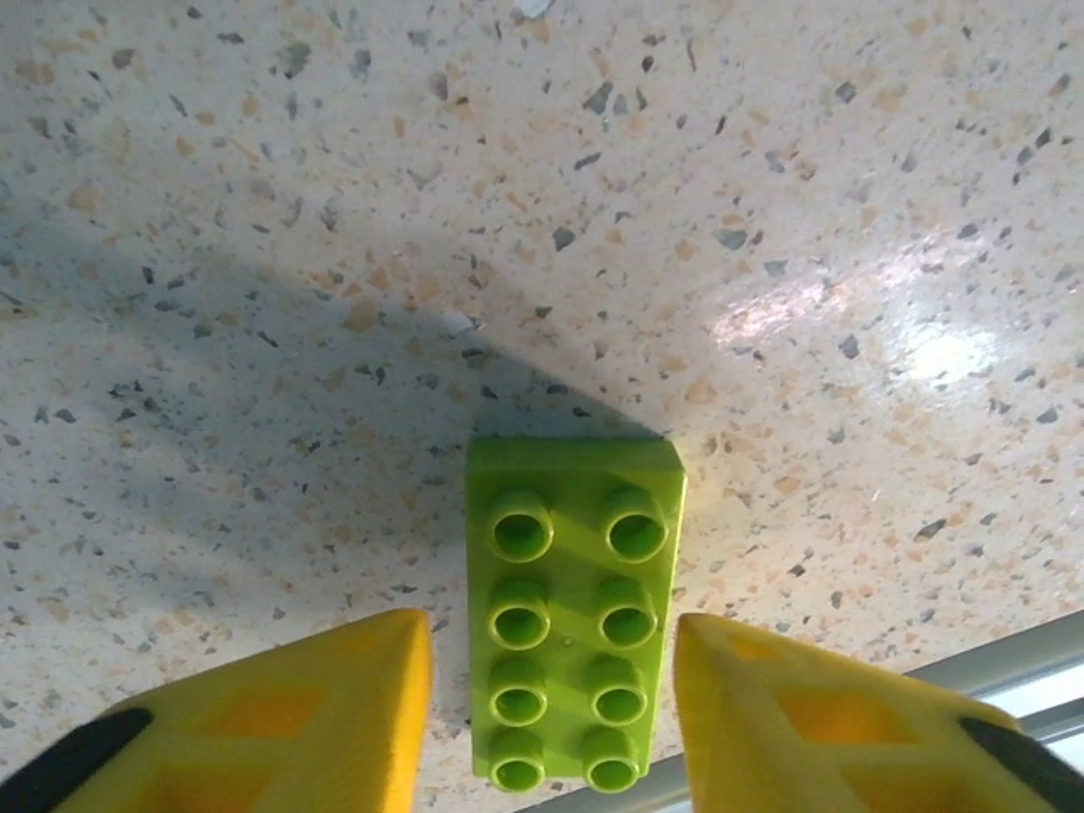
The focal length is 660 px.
Judging by the image, how wide do you think the lime green brick at pixel (573, 520) is?
0.030 m
What distance separates the lime green brick at pixel (573, 520) from the camera?
0.095 m
